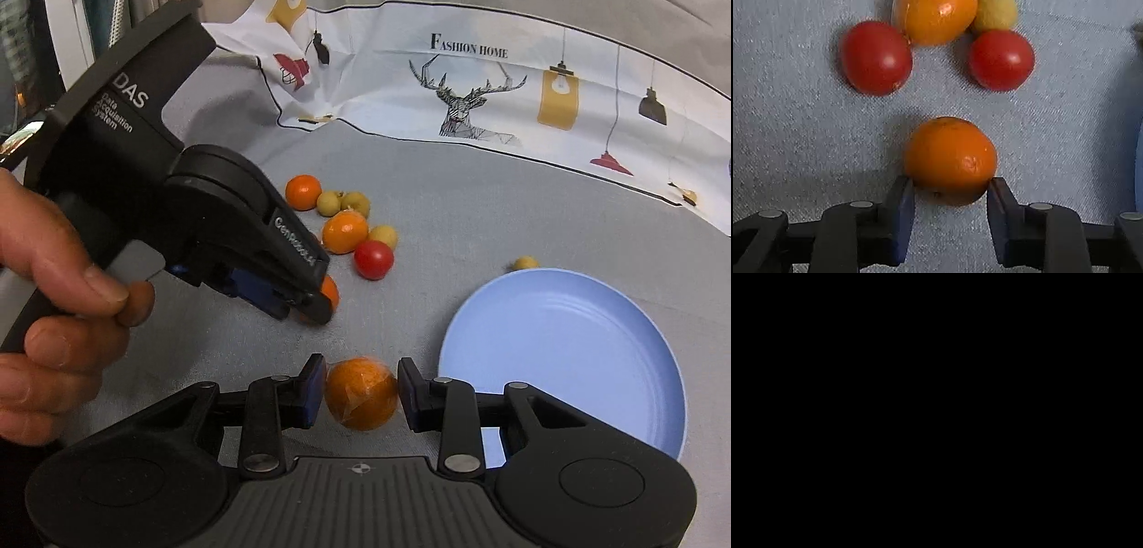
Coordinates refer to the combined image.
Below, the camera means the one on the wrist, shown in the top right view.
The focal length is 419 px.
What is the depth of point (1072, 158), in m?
0.217
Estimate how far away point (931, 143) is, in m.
0.155
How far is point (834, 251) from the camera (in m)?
0.079
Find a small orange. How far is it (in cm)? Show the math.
Position in the image: (949, 159)
Opposite edges: (928, 192), (972, 123)
Apparent size = sqrt((972 - 928)^2 + (192 - 123)^2) = 82 px
Real size: about 3.1 cm
Depth = focal length * real size / apparent size = 419 * 3.1 / 82 = 15.8 cm
